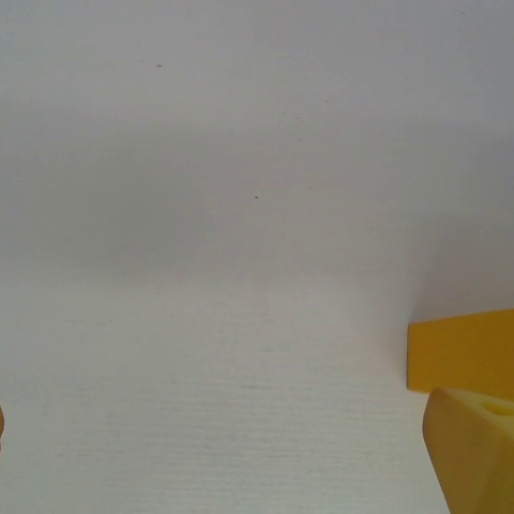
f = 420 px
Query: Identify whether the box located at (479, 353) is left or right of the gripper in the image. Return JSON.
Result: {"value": "right"}
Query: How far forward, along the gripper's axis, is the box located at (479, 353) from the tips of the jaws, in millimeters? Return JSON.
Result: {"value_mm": 88}
